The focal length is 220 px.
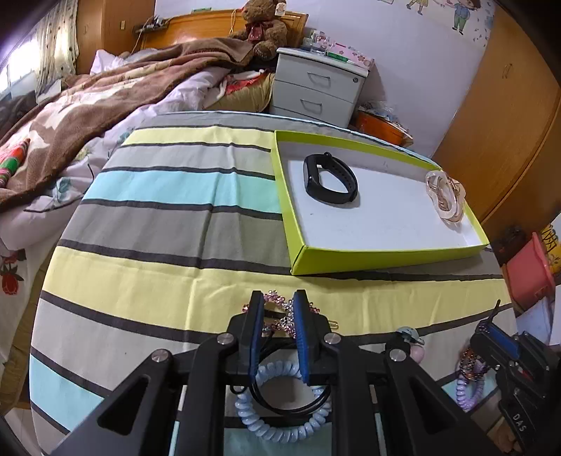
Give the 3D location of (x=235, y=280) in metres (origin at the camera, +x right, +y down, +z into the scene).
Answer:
(-0.028, 0.026, 0.141)

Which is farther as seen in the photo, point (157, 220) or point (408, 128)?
point (408, 128)

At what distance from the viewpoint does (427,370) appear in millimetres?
119

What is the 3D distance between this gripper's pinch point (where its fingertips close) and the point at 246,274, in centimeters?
2.8

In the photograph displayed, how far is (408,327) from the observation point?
126 mm

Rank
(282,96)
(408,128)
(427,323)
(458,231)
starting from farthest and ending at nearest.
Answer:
(408,128) > (282,96) > (458,231) > (427,323)

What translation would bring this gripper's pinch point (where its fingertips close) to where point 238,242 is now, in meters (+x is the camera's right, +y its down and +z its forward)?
(-0.028, -0.034, 0.027)

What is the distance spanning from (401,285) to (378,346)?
2.37 inches

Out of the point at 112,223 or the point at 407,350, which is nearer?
the point at 407,350

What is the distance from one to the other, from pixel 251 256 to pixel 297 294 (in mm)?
51

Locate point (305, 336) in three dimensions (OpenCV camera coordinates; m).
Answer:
(0.011, 0.038, 0.080)

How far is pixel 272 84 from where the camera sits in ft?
2.624

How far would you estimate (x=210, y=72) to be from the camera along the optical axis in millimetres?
563

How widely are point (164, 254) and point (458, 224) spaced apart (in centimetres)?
36.3

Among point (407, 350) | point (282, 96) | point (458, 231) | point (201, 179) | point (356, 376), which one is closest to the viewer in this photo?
point (356, 376)

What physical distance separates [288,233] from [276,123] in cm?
21.2

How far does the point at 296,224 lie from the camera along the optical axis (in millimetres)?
134

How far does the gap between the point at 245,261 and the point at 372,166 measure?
21.2 cm

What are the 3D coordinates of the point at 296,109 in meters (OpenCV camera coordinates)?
(0.088, -0.614, 0.872)

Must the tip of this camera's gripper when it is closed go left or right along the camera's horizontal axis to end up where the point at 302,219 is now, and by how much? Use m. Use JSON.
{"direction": "right", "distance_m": 0.021}

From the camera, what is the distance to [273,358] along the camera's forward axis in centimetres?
11.6

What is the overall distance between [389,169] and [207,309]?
0.277 m

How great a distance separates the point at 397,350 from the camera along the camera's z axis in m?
0.064

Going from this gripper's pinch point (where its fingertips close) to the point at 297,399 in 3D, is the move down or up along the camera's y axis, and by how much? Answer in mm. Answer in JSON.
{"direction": "down", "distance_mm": 59}

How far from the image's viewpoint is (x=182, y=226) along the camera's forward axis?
0.515 ft

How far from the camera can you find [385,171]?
258 millimetres

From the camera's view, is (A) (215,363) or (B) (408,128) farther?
(B) (408,128)
